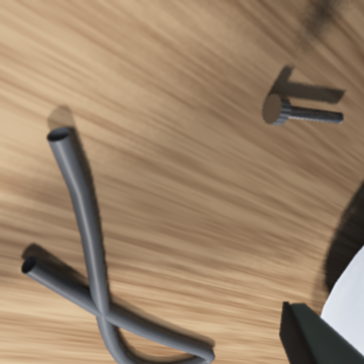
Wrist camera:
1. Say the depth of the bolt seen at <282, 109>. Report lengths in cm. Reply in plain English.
12.7 centimetres, roughly.
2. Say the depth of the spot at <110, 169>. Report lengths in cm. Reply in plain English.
13.0 centimetres, roughly.
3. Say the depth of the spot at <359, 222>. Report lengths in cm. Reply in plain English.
19.9 centimetres, roughly.
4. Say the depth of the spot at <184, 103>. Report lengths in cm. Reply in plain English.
12.4 centimetres, roughly.
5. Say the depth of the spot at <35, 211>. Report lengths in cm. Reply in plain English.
13.0 centimetres, roughly.
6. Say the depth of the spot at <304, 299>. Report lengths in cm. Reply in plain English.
23.0 centimetres, roughly.
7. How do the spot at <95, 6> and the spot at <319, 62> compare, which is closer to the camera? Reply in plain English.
The closer one is the spot at <95, 6>.
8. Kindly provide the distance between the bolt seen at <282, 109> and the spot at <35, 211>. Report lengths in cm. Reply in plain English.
Close to 8.2 centimetres.
